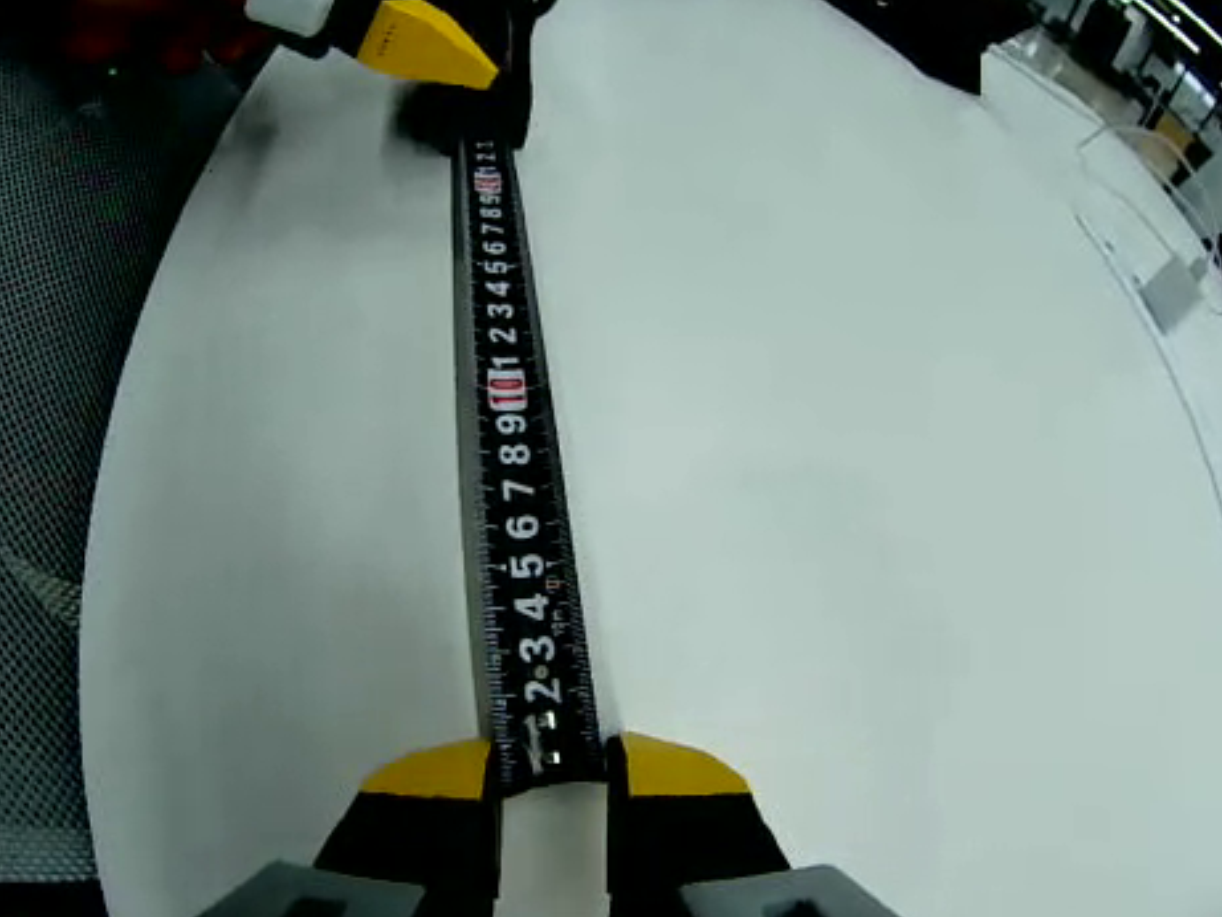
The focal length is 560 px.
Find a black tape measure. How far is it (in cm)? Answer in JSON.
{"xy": [523, 571], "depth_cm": 13.1}
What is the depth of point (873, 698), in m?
0.126
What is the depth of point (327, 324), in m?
0.178
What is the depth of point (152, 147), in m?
0.217
